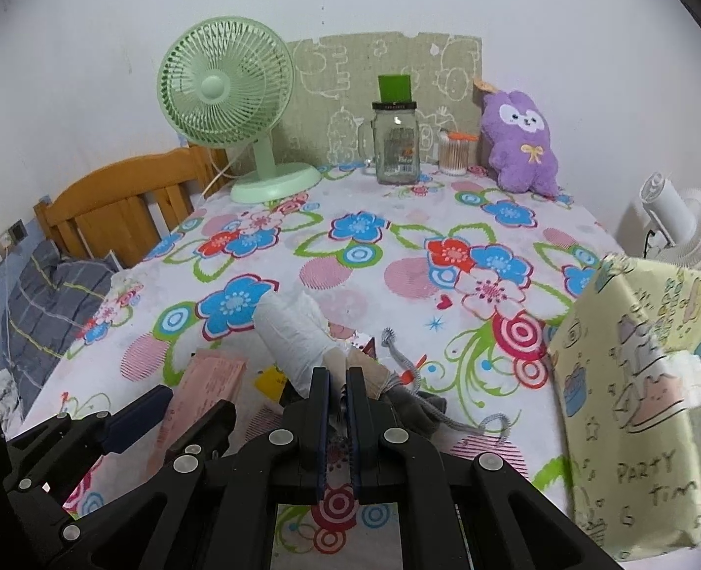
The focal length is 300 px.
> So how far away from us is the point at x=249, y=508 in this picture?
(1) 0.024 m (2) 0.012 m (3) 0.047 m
3
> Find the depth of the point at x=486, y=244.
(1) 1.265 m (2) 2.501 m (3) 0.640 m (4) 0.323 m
4
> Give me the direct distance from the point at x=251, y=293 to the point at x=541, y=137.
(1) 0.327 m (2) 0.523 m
2
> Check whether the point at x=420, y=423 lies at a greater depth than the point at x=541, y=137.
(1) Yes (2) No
2
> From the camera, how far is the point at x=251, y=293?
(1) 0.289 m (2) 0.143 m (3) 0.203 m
1
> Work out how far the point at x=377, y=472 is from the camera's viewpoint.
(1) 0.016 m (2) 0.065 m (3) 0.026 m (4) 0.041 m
2
